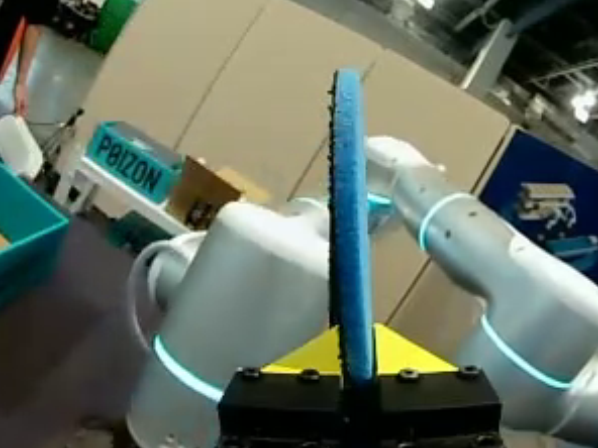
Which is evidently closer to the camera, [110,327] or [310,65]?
[110,327]

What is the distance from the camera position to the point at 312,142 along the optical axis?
231.4 centimetres

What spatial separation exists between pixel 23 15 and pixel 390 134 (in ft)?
5.961

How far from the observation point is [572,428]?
36.4 cm

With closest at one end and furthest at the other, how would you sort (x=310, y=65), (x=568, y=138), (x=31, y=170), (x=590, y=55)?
(x=31, y=170), (x=310, y=65), (x=590, y=55), (x=568, y=138)

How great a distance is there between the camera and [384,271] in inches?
87.10

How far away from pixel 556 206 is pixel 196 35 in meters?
2.191

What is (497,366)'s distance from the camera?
35.8cm

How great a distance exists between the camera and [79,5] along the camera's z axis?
226.89 inches

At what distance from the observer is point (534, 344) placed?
34.3cm

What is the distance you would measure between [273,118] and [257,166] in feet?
0.944

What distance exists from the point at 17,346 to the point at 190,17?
7.515ft

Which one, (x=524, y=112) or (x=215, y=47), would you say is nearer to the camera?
(x=215, y=47)

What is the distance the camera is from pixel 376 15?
7.286 metres

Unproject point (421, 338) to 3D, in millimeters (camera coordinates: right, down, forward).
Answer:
(653, 646, 2241)

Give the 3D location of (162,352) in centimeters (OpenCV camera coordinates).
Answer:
(-9.0, 8.5, 26.1)

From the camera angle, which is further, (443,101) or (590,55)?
(590,55)

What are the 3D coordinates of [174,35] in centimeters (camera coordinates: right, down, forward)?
(-80.0, -112.2, 236.8)

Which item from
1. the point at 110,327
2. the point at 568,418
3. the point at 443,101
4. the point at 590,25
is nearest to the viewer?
the point at 568,418

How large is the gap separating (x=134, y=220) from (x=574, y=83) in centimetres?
786.0

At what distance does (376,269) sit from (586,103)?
673.6 cm

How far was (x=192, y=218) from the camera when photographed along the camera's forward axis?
1.679 metres

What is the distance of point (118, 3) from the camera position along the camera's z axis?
566.9 centimetres
